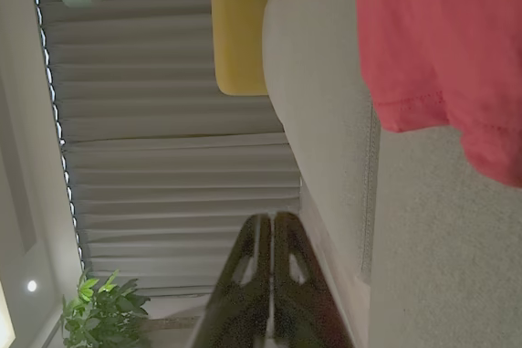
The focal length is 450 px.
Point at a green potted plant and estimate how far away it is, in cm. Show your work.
Location: (103, 316)
Endpoints: (63, 336), (143, 323)
Span in pixels = √((143 - 63)² + (336 - 323)²) = 81 px
Physical span ≈ 59.1 cm
Distance = focal length · physical span / span in pixels = 450 · 59.1 / 81 = 328.3 cm
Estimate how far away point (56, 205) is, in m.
3.932
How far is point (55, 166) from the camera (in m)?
3.804
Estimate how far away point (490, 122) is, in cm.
13.2
